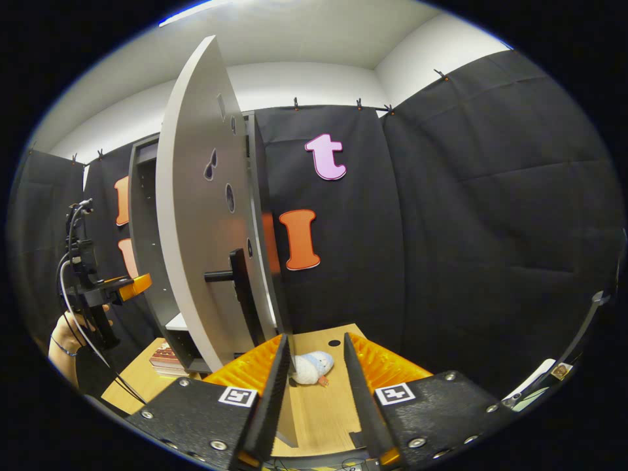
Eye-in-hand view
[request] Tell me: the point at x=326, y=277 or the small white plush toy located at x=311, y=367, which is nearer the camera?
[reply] Going with the small white plush toy located at x=311, y=367.
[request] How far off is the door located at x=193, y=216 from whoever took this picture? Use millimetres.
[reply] Looks like 146 mm.
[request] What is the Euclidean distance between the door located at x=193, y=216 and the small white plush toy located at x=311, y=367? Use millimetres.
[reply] Somewhere around 638 mm.
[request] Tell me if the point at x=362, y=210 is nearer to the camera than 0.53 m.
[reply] no
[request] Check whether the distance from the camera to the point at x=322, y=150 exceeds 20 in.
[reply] yes
